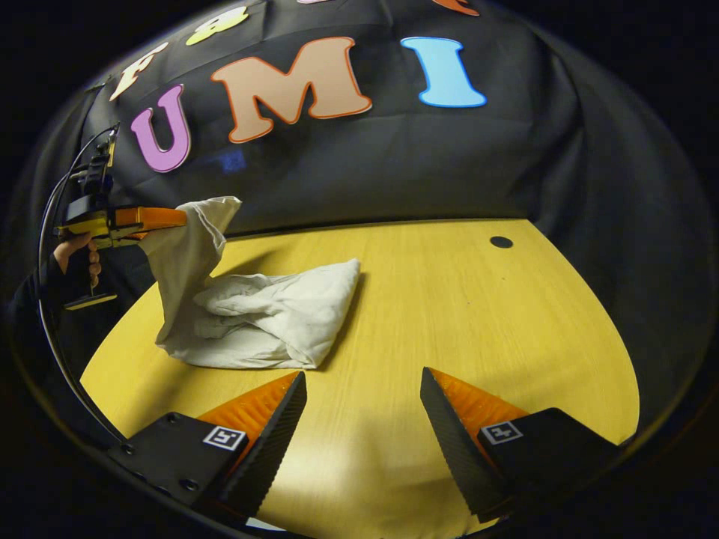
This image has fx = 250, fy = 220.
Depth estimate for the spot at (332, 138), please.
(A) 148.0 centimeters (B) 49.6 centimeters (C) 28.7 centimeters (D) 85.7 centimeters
B
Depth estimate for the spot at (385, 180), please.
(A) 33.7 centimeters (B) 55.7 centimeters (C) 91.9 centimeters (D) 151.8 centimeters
B
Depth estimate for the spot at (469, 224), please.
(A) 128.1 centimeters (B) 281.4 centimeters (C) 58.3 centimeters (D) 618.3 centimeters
C
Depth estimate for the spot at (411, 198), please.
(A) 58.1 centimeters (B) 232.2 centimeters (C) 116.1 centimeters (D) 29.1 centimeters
A
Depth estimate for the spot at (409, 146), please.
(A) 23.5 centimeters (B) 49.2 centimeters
B
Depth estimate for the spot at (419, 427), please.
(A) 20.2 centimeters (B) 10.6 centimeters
A
